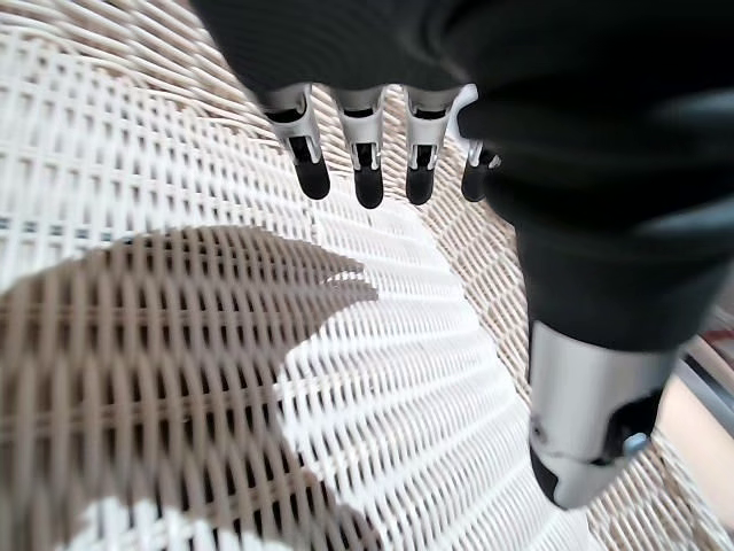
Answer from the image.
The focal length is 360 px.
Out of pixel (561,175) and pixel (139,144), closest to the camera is pixel (561,175).
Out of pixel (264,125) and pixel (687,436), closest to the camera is pixel (264,125).
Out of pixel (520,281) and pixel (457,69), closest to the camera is pixel (457,69).
